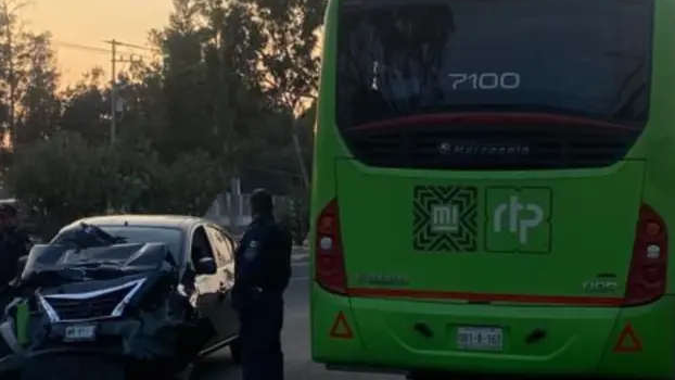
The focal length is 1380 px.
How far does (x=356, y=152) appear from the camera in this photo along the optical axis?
10.2 meters

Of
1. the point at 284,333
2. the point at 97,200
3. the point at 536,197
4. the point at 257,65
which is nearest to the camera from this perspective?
the point at 536,197

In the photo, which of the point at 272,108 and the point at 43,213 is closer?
the point at 43,213

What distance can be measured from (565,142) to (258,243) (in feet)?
8.38

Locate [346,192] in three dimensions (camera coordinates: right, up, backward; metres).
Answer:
(0.07, -0.02, -10.13)

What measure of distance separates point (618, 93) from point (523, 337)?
1807 mm

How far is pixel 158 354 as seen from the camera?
11859 millimetres

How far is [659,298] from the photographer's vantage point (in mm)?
9431

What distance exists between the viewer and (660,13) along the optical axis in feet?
31.8

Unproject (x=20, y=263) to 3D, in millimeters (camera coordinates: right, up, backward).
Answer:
(-3118, -720, -13480)

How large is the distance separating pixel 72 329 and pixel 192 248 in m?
1.81

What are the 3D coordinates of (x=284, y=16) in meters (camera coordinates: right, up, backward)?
(-1.63, 5.36, -42.81)

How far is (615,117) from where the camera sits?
9.62 meters

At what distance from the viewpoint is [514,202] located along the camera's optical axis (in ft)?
31.6

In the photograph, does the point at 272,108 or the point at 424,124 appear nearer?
the point at 424,124

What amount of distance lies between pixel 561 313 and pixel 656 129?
4.63ft

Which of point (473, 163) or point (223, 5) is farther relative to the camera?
point (223, 5)

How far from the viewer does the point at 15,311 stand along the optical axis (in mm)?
12200

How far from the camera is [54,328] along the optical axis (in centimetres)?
1193

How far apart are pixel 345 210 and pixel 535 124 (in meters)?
1.51

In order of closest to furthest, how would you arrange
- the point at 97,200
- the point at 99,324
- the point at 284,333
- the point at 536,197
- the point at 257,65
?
the point at 536,197, the point at 99,324, the point at 284,333, the point at 97,200, the point at 257,65

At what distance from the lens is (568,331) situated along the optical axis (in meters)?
9.47

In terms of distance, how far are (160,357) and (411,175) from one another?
322cm
